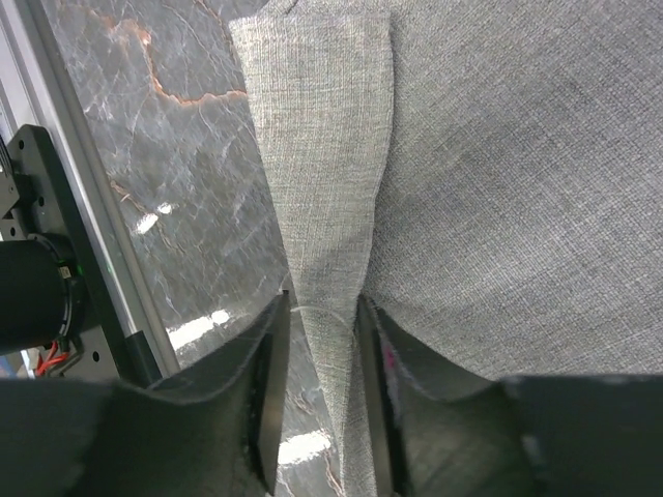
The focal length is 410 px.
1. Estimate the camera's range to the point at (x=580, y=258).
Approximately 12.3 centimetres
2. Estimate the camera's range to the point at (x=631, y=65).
Approximately 11.4 centimetres
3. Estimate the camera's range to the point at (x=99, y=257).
Approximately 23.5 centimetres
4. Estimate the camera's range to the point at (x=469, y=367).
Approximately 14.1 centimetres
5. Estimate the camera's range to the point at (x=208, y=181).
Approximately 19.2 centimetres
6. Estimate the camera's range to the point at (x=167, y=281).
Approximately 21.1 centimetres
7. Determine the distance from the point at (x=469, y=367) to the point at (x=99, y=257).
Approximately 20.9 centimetres
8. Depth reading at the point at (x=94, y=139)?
Approximately 23.2 centimetres
